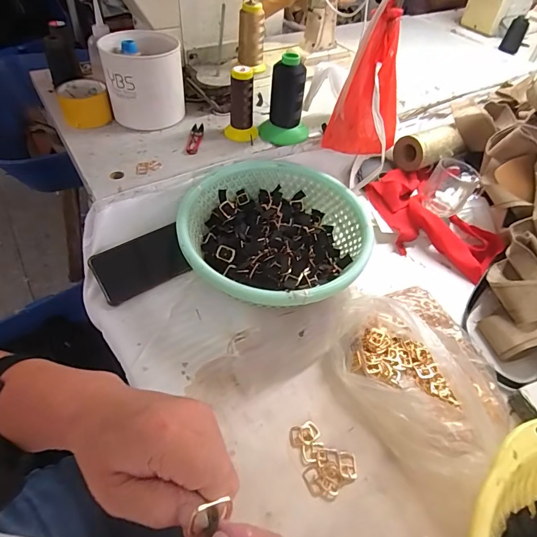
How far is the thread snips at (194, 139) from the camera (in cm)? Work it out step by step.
Edges: (200, 123), (191, 155)
True span ≈ 5.7 cm
Span in pixels = sqrt((200 - 191)^2 + (155 - 123)^2) = 33 px
Focal length ≈ 390 px
Distance from the camera = focal length * true span / span in pixels = 390 * 5.7 / 33 = 67.4 cm
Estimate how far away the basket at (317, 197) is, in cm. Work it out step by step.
Edges: (177, 234), (374, 234)
True span ≈ 28.6 cm
Span in pixels = 374 - 177 = 197 px
Distance from the camera = focal length * true span / span in pixels = 390 * 28.6 / 197 = 56.6 cm
